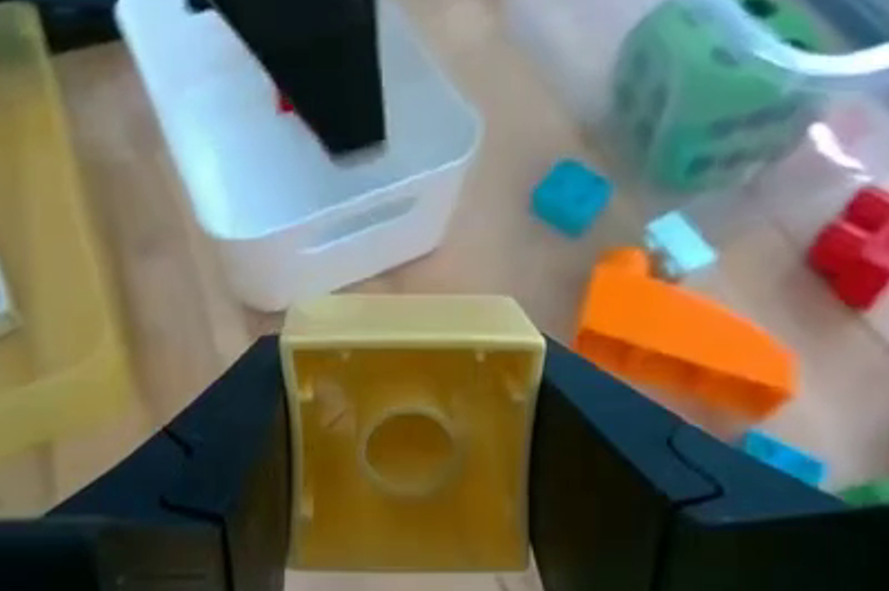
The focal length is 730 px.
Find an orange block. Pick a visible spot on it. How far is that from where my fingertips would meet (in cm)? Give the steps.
Where the fingertips would meet: pixel (412, 374), depth ≈ 10.9 cm
Orange block: pixel (654, 332), depth ≈ 33.1 cm
Ahead = object depth − fingertip depth = 33.1 − 10.9 = 22.2 cm
Right of the fingertips ≈ 13.3 cm
Down from the fingertips ≈ 1.9 cm
Total distance = √(ahead² + right² + down²) = √(22.2² + 13.3² + 1.9²) = 25.9 cm
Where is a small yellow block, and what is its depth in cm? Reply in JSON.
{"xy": [414, 369], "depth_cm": 8.7}
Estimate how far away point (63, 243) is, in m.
0.407
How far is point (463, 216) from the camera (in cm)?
40.9
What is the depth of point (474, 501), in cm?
9.1
